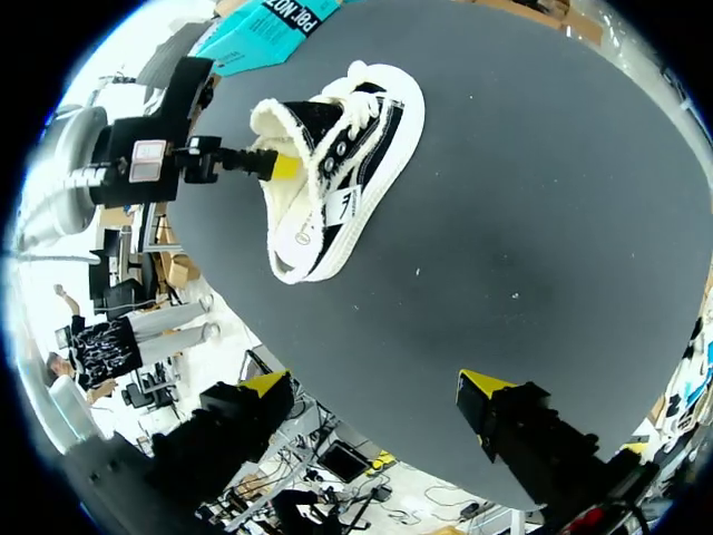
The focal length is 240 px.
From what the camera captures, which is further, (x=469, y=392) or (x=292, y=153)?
(x=292, y=153)

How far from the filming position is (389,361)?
0.242 metres

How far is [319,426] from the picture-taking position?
102.4cm

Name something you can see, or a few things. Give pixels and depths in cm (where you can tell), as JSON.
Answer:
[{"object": "box", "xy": [267, 23]}, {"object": "shoe", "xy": [344, 188], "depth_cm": 18.2}]

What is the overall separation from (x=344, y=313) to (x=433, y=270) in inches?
4.27

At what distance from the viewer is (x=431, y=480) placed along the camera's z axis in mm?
1029

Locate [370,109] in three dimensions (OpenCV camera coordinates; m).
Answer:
(-0.001, -0.150, 0.160)

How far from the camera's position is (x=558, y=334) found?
0.171m

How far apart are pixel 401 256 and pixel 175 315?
1972 mm

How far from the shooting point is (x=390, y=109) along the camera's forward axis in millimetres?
169

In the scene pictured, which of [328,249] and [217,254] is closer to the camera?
[328,249]

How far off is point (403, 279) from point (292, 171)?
15.4 cm

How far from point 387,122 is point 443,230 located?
0.115 meters

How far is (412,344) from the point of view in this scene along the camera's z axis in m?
0.231

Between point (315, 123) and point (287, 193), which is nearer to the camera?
point (315, 123)

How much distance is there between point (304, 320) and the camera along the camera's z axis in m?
0.282

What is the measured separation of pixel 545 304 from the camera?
176 millimetres

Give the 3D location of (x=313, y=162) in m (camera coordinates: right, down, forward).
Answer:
(-0.040, -0.084, 0.143)
